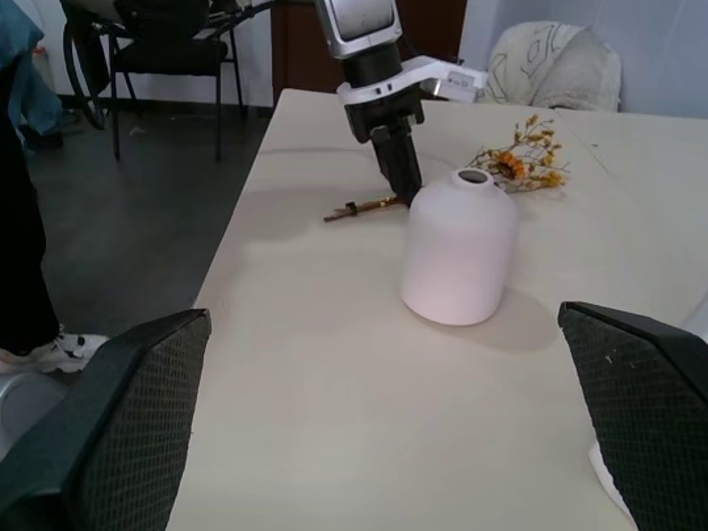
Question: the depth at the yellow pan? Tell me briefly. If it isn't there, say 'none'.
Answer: none

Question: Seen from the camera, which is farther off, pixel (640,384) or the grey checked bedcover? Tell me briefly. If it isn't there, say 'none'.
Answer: none

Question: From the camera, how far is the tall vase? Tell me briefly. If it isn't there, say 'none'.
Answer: It's about 31.5 cm away.

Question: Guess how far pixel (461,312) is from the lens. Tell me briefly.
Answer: 33.6 cm from the camera.

